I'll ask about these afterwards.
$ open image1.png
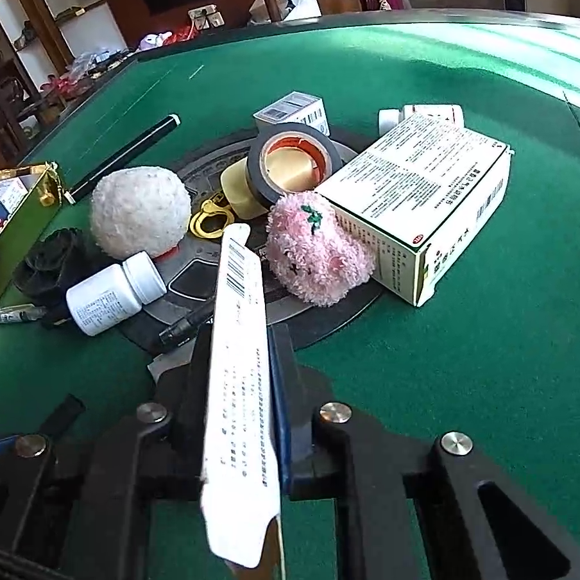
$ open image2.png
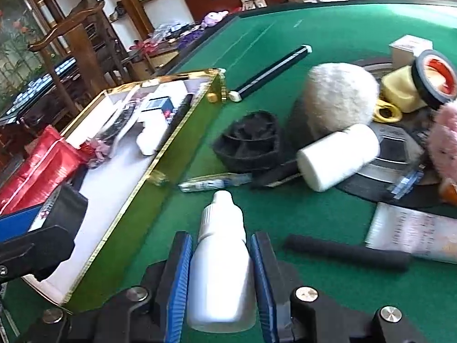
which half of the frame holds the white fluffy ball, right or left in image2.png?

Right

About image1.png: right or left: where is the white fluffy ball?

Left

